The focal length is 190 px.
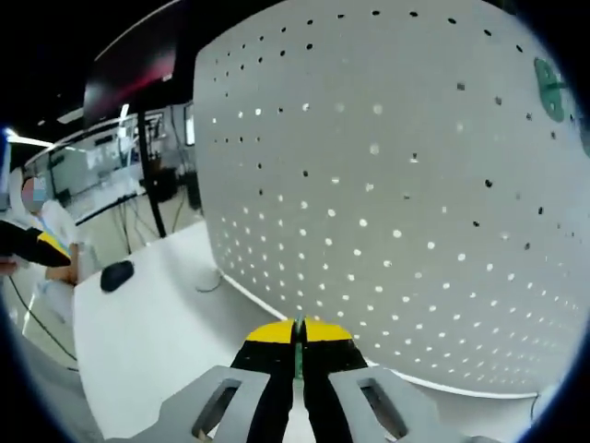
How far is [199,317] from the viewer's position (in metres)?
0.249

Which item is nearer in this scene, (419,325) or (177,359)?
(419,325)

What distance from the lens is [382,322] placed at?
0.514 feet

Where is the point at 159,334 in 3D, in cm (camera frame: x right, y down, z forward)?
(-20.6, 15.8, 20.3)

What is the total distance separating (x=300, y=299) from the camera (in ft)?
0.710

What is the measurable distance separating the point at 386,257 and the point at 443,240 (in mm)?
45

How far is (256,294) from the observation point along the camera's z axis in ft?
0.915

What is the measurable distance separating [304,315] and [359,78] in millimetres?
243

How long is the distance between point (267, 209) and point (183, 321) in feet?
0.722

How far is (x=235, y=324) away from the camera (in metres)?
0.246

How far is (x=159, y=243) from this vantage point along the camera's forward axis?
417 mm

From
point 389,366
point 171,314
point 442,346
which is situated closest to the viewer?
point 442,346

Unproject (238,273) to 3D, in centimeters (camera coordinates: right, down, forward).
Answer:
(-9.3, 7.0, 28.8)

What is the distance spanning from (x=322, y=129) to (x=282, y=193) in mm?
67

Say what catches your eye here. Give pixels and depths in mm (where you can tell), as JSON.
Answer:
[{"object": "panel", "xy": [395, 184], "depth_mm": 110}, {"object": "black computer mouse", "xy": [117, 273]}]

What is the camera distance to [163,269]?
0.331 meters

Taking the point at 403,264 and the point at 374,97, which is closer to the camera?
the point at 374,97

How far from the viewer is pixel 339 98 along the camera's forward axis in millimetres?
107
